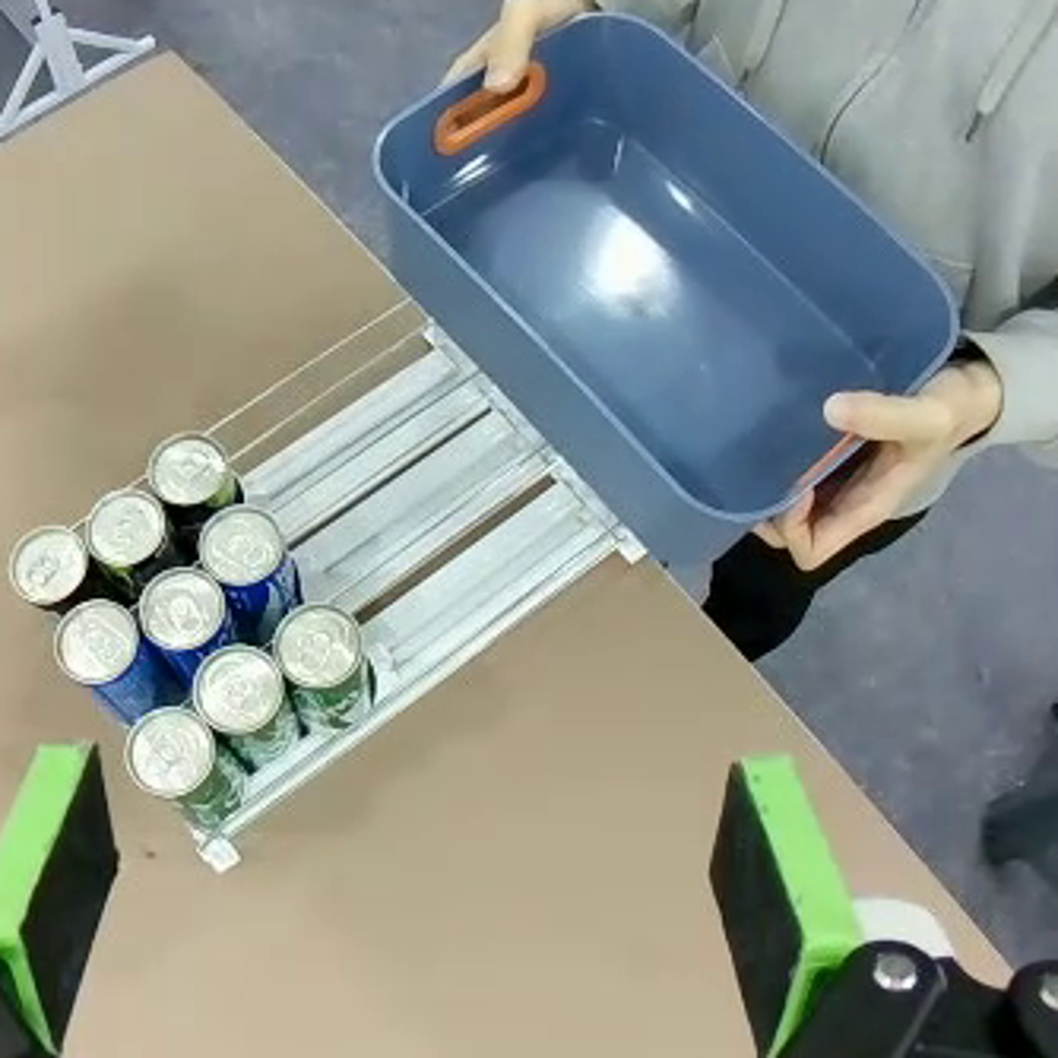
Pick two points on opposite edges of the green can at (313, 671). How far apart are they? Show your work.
Physical size ≈ 4.7 cm
Edge pixels: (285, 683), (361, 652)
Size in pixels = √((361 − 285)² + (683 − 652)²) = 82 px
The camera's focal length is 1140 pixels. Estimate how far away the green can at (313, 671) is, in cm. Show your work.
Depth = focal length × physical size ÷ size in pixels = 1140 × 4.7 ÷ 82 = 65.3 cm
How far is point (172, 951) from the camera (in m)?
0.702
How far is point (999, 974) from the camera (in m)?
0.662
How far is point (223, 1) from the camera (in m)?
2.291
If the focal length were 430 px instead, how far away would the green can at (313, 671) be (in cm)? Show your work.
Depth = focal length × physical size ÷ size in pixels = 430 × 4.7 ÷ 82 = 24.6 cm
